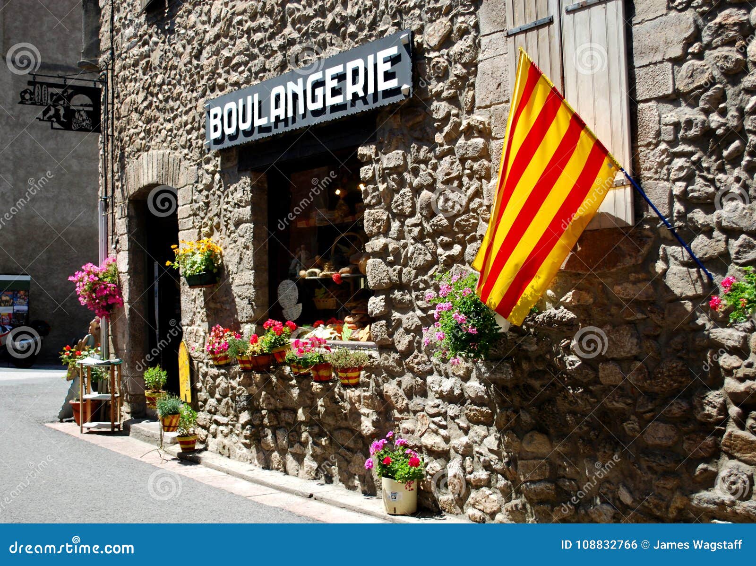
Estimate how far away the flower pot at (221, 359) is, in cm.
722.7
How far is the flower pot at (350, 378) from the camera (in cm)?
585.2
